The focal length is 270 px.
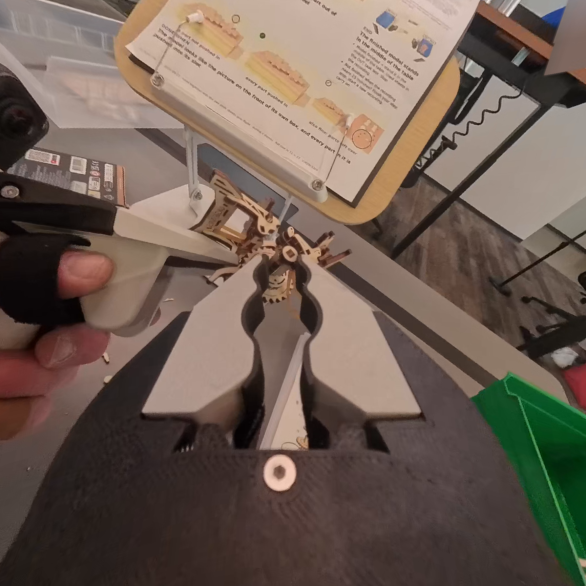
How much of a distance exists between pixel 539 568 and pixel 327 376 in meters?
0.045

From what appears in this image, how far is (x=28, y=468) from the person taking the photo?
19.5 centimetres

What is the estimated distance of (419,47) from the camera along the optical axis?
11.79 inches

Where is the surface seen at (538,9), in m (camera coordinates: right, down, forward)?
(2.539, -2.955, 2.826)

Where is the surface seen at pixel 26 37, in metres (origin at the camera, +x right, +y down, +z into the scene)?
(-0.464, -0.445, 0.440)

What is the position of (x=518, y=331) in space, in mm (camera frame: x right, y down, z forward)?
(1852, 302, 2343)

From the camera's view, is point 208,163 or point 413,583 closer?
point 413,583

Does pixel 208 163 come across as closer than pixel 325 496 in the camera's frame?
No

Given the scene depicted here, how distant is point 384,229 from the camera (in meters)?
2.361

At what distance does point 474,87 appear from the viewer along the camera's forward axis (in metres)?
1.677

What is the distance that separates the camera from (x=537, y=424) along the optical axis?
1.349ft

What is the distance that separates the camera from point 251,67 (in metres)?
0.284

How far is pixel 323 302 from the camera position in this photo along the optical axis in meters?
0.099

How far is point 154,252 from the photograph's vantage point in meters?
0.137

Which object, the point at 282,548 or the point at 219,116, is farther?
the point at 219,116

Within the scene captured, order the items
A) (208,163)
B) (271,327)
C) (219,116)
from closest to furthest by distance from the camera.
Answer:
(219,116)
(271,327)
(208,163)

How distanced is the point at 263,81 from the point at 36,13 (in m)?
0.492

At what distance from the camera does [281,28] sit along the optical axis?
286mm

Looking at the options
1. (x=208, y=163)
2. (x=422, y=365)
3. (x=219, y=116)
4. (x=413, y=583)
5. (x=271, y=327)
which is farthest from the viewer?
(x=208, y=163)

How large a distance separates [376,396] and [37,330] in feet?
0.532

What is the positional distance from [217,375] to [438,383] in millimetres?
57

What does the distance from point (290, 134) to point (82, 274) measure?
254 mm

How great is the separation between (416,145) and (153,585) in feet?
1.224
